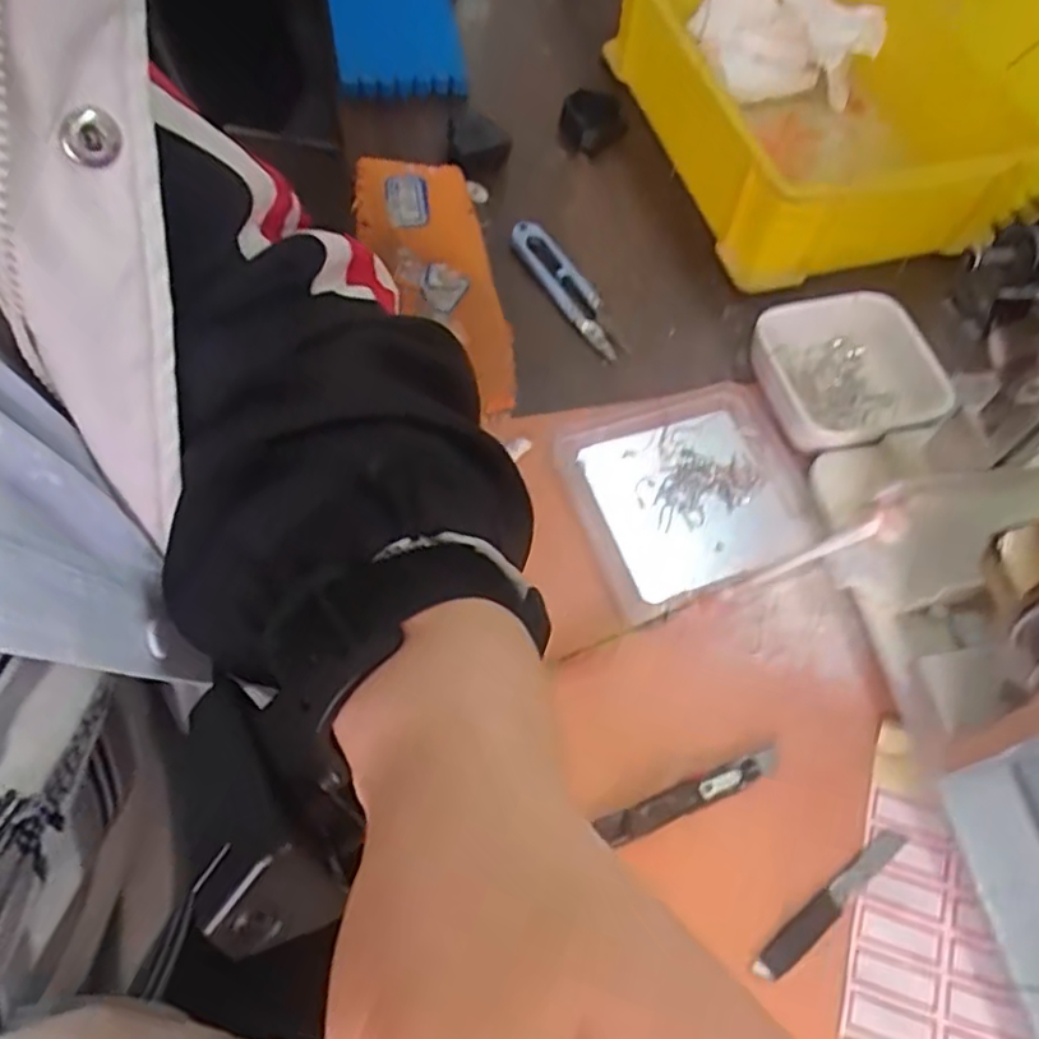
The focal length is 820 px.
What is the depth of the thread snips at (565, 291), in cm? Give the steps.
Edges: (514, 224), (619, 353)
True size ≈ 9.2 cm
Size in pixels = sqrt((619 - 514)^2 + (353 - 224)^2) = 166 px
Distance = focal length * true size / size in pixels = 820 * 9.2 / 166 = 45.4 cm
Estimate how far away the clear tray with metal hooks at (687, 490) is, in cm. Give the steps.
Edges: (591, 545), (793, 455)
True size ≈ 10.5 cm
Size in pixels = sqrt((793 - 591)^2 + (545 - 455)^2) = 221 px
Distance = focal length * true size / size in pixels = 820 * 10.5 / 221 = 39.0 cm
